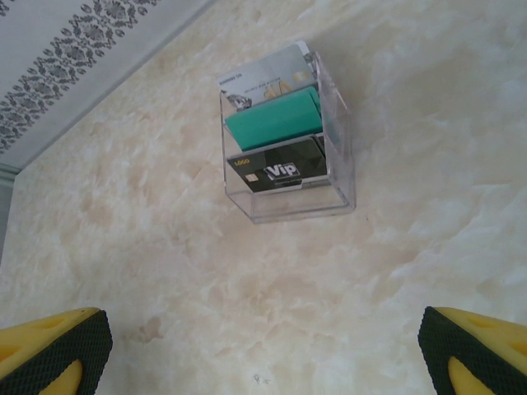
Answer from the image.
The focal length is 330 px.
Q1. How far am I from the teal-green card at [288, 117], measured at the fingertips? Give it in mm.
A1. 202 millimeters

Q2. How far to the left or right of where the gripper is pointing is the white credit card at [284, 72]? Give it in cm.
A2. right 1.8 centimeters

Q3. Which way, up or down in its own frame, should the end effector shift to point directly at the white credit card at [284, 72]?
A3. up

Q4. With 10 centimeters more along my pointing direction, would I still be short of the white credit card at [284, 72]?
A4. yes

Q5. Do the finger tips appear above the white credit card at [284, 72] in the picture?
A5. no

